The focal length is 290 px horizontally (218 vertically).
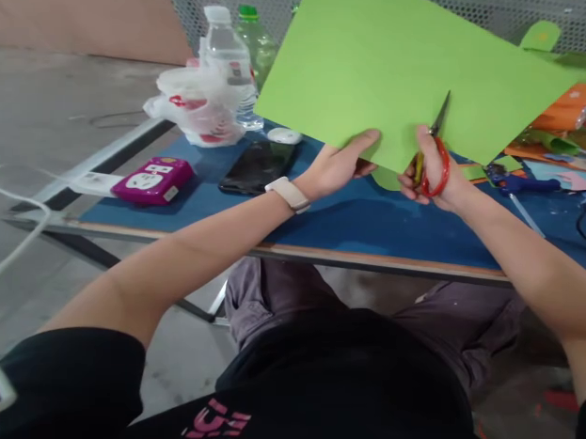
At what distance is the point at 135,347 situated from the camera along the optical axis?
0.304m

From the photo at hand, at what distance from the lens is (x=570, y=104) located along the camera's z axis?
451 millimetres

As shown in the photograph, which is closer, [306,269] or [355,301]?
[306,269]

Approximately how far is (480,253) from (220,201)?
1.232 ft

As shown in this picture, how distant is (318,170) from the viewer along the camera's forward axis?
0.354m

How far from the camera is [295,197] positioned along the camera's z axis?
1.178ft

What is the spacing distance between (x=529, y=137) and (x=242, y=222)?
60.8 cm

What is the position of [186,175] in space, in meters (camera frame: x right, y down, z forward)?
(-0.151, -0.087, 0.492)

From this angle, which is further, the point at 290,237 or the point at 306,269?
the point at 306,269

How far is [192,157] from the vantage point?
55.6 cm

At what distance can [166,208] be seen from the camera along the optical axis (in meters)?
0.456

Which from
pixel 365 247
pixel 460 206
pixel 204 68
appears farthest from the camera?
pixel 204 68

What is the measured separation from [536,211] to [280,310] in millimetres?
506

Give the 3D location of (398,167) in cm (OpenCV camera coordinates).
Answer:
(13.1, -8.6, 34.9)

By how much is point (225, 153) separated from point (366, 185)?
0.257 meters

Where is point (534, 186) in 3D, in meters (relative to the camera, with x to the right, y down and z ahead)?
(0.398, -0.075, 0.410)

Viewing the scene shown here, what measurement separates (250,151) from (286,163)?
0.082m

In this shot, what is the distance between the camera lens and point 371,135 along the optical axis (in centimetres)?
33.1

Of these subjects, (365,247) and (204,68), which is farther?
(204,68)

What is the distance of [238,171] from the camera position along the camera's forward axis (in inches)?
19.82

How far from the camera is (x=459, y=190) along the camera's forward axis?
305 mm

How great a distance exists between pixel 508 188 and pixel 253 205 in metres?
0.395

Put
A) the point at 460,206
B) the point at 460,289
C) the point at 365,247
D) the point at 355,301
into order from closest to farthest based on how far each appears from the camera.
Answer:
the point at 460,206 → the point at 365,247 → the point at 460,289 → the point at 355,301
